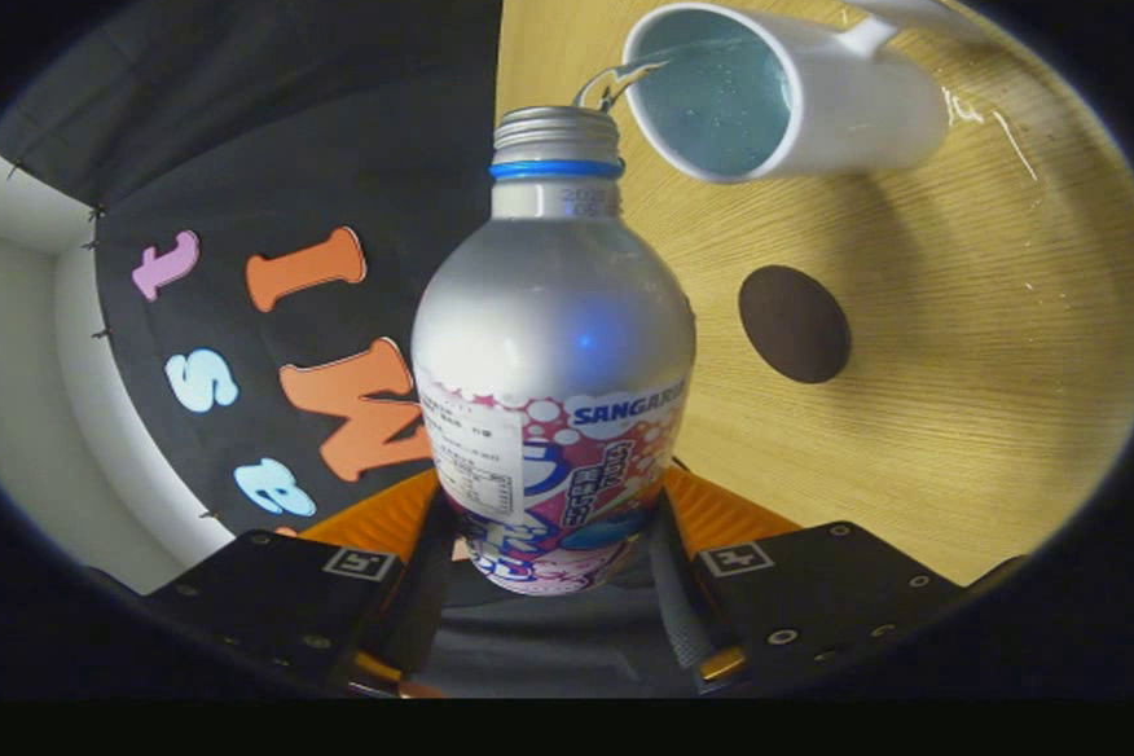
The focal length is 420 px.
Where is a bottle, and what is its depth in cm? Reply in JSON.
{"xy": [555, 324], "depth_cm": 7.4}
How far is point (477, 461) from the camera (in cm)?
8.8
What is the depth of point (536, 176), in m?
0.082
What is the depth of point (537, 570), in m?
0.106
